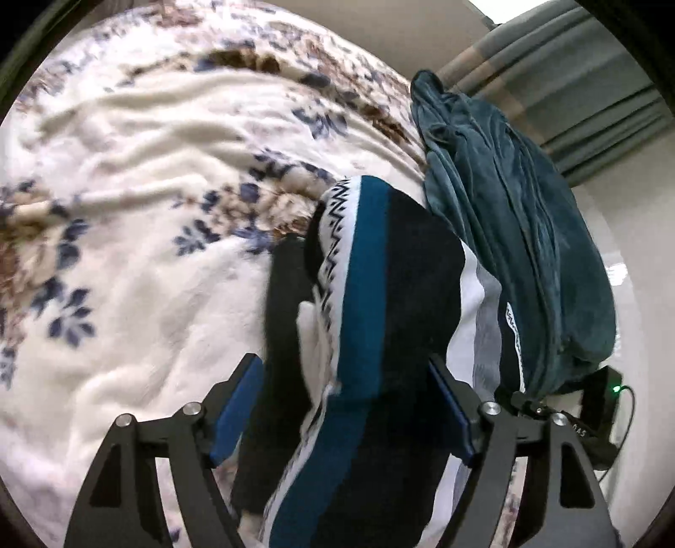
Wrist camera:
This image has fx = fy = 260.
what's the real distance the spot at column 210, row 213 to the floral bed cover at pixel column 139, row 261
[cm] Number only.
7.4

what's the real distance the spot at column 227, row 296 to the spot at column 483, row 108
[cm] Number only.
68.1

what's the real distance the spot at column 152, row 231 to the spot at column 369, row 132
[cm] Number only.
32.9

